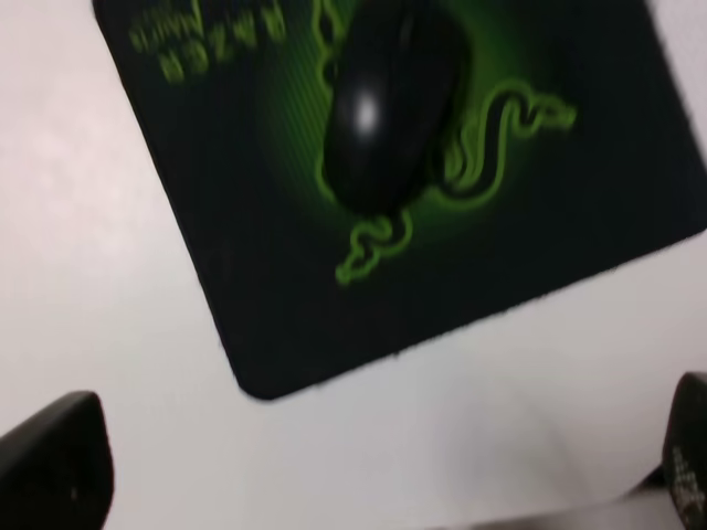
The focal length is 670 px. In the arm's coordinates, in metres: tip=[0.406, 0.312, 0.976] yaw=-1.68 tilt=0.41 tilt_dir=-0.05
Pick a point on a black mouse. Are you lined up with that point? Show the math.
Black mouse: pixel (403, 60)
Going straight down, the gripper lands at: (376, 325)
Gap right in the picture ≈ 0.014 m
Gap up in the picture ≈ 0.132 m
Picture right, in the arm's axes = (cos(yaw), sin(yaw)) = (cos(-1.68), sin(-1.68)) = (-0.109, -0.994)
Picture up, in the arm's axes = (-sin(yaw), cos(yaw)) = (0.994, -0.109)
Move = gap right * picture right + gap up * picture up = 0.014 * (-0.109, -0.994) + 0.132 * (0.994, -0.109) = (0.130, -0.028) m
Target = tip + move = (0.406, 0.312) + (0.130, -0.028) = (0.536, 0.284) m
Distance to move = sqrt(0.130^2 + (-0.028)^2) = 0.133 m
Lined up (within 0.02 m)? 0.133 >= 0.02, so no
